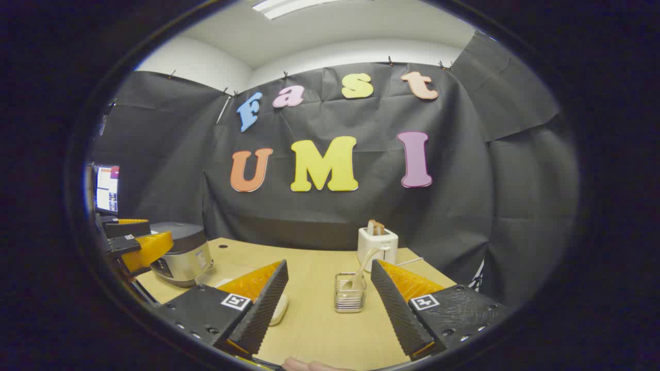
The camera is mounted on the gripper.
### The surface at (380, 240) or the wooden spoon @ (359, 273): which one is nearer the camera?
The wooden spoon @ (359, 273).

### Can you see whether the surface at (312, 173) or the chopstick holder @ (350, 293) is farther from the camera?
The surface at (312, 173).

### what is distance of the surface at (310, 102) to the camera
0.917 m.

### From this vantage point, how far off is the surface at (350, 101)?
0.841 m.

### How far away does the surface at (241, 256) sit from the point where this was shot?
0.717 m.

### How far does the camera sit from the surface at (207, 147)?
1.009 m.

